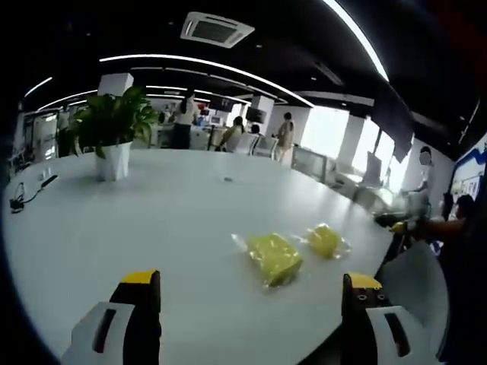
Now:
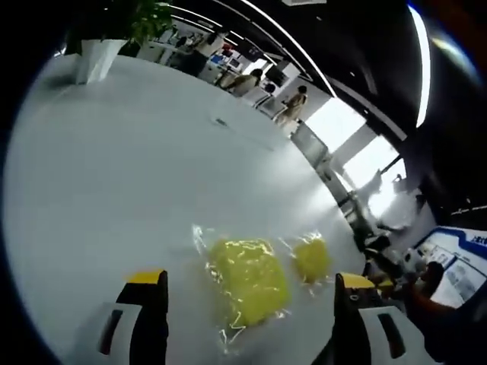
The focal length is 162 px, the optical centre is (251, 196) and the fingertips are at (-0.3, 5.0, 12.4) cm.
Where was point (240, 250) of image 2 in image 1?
[264, 239]
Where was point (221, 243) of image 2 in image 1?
[252, 238]
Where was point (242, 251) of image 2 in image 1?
[265, 239]
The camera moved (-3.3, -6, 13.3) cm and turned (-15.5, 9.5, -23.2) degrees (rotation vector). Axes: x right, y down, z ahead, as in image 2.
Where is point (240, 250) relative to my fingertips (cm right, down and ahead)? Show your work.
Match in image 1: (264, 239)
Lens distortion: small
Corrected for the turn = (264, 239) rotated by (15.5, -9.5, 23.2) degrees = (229, 192)
Shift in y = 192 - 250 = -58 px
Pixels from centre = 192 - 196 = -4 px
Depth = (focal length * move down - pixels from centre * move ahead) / shift = (162 * (-6) - (-4) * 13.3) / (-58) = (-972 - (-53.2)) / (-58) = -918.8 / (-58) = 15.8 cm
Right of the camera ≈ -1.1 cm
Down from the camera ≈ 5.5 cm
Offset = (right, down, depth) - fingertips = (-1.1, 5.5, 15.8) - (-0.3, 5.0, 12.4) = (-0.8, 0.5, 3.4) cm
Between the fingers? no
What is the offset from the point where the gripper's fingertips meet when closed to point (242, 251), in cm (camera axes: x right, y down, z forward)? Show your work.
Match in image 1: (265, 239)
Lens distortion: small
Corrected for the turn = (265, 239) rotated by (15.5, -9.5, 23.2) degrees = (230, 192)
Shift in y = 192 - 251 = -59 px
Pixels from centre = 192 - 196 = -4 px
Depth = (focal length * move down - pixels from centre * move ahead) / shift = (162 * (-6) - (-4) * 13.3) / (-59) = (-972 - (-53.2)) / (-59) = -918.8 / (-59) = 15.6 cm
Right of the camera ≈ -1.0 cm
Down from the camera ≈ 5.5 cm
Offset = (right, down, depth) - fingertips = (-1.0, 5.5, 15.6) - (-0.3, 5.0, 12.4) = (-0.7, 0.5, 3.2) cm
Between the fingers? no
